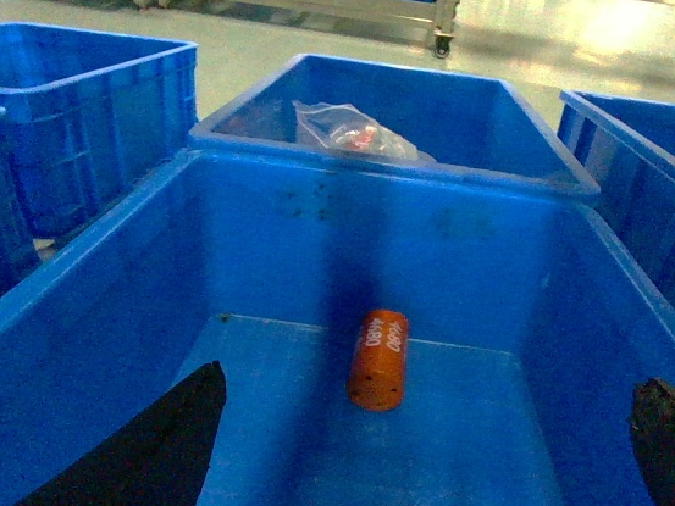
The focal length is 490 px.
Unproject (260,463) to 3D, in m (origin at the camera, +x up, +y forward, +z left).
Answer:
(-0.150, 0.346, 0.055)

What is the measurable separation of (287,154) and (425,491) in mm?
282

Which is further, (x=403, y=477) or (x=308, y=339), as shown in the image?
(x=308, y=339)

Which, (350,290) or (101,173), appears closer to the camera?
(350,290)

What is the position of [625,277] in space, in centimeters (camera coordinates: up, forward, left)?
(-1.5, 29.8, -18.2)

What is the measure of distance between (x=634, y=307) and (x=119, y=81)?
2.021ft

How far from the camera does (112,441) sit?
0.250 ft

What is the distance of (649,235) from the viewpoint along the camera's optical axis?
0.500m

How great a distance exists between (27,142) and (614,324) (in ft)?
1.747

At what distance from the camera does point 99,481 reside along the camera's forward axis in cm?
6.8

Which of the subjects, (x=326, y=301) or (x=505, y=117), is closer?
(x=326, y=301)

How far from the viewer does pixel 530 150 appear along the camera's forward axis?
587 millimetres

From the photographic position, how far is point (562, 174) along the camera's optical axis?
0.468 m

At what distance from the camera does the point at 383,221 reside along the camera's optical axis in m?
0.419

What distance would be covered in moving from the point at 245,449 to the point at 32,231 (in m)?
0.343

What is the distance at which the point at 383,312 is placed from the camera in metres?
0.439

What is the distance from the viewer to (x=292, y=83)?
71.9cm

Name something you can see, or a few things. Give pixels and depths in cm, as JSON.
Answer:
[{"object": "bag", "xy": [352, 131], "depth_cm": 63.9}, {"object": "orange cap", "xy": [380, 356], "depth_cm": 39.4}]
